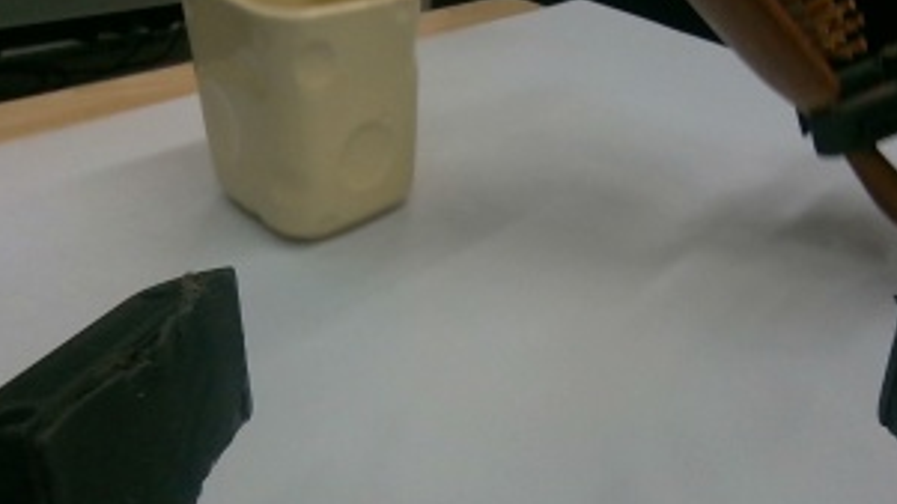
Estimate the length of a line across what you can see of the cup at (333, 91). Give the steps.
Real size ~ 10.0 cm
Edge pixels: (199, 103), (416, 84)
Apparent size = sqrt((416 - 199)**2 + (103 - 84)**2) = 218 px
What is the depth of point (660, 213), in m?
0.37
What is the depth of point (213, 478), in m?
0.21
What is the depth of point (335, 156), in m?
0.29
